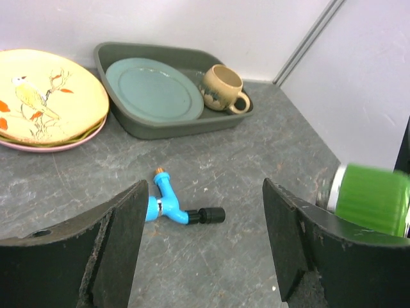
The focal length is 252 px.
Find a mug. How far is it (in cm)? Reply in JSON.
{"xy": [221, 86], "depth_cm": 57.8}
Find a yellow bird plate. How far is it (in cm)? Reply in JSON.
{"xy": [38, 96], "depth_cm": 41.3}
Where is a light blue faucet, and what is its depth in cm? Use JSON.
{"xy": [169, 205], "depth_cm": 39.2}
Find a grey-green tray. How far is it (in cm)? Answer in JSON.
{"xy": [166, 131], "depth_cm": 48.6}
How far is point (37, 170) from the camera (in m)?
0.371
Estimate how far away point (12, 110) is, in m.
0.378
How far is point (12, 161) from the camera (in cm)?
36.4
